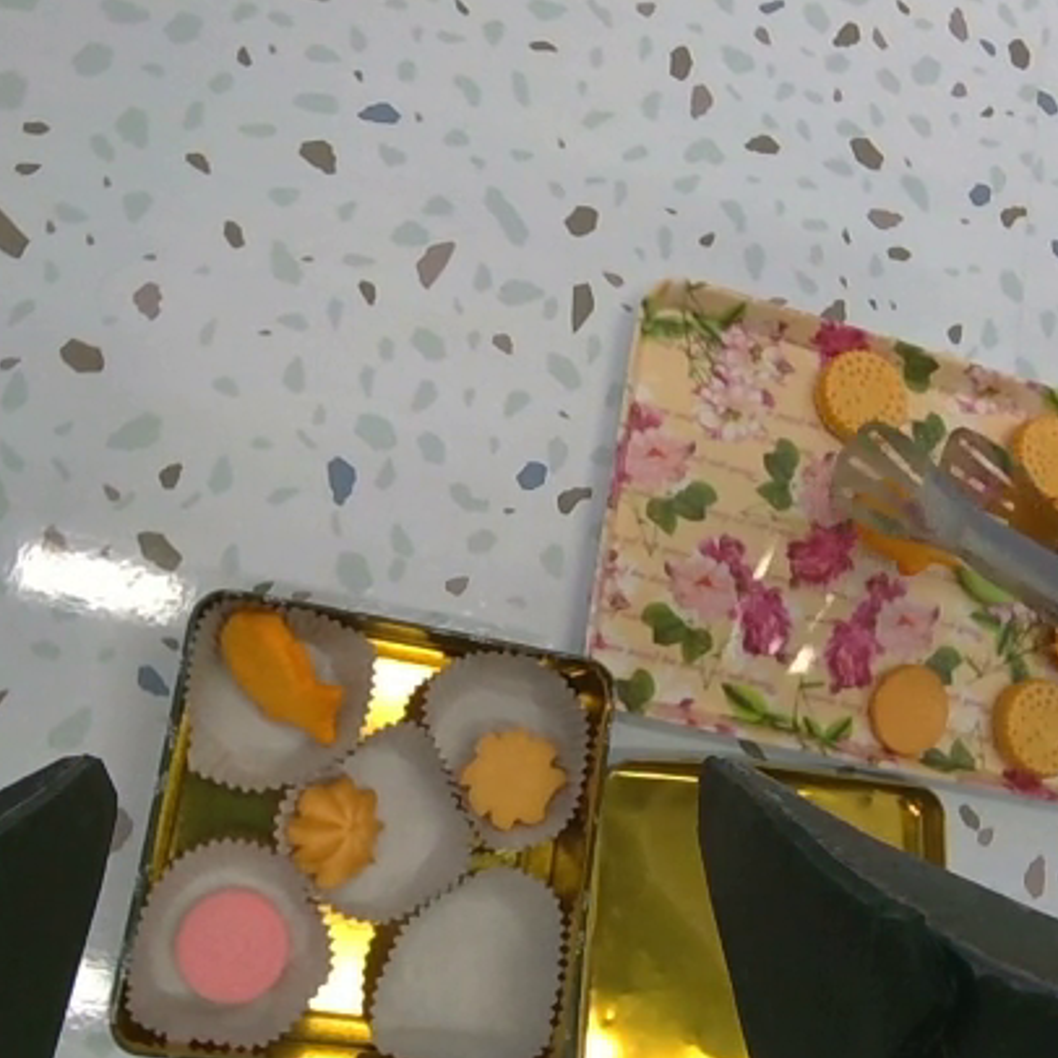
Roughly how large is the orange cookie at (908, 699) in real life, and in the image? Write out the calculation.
Actual size ~ 4.3 cm
Edges: (908, 665), (908, 757)
Size in pixels = 757 - 665 = 92 px
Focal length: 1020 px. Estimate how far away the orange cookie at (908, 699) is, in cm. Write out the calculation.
Depth = focal length * actual size / size in pixels = 1020 * 4.3 / 92 = 47.7 cm
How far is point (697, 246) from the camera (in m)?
0.511
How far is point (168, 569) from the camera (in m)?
0.431
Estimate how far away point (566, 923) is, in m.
0.410
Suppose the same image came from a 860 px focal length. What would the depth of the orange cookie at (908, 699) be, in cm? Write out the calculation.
Depth = focal length * actual size / size in pixels = 860 * 4.3 / 92 = 40.2 cm
